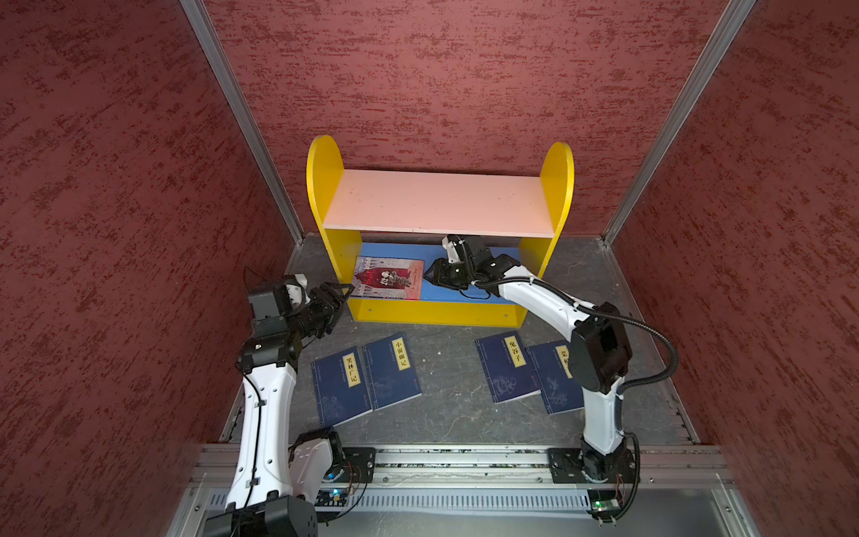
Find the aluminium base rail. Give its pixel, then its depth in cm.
(684, 469), 76.9 cm
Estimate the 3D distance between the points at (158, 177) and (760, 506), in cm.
141.3
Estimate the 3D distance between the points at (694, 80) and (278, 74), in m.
1.06
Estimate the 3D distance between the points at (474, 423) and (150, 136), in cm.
93.7
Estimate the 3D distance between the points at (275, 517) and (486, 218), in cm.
59.1
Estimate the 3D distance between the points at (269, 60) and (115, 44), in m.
0.31
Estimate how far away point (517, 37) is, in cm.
75.8
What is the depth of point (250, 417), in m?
0.44
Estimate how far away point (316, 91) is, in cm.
85.7
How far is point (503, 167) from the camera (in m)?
1.03
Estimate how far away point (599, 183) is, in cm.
109.8
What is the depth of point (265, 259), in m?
1.05
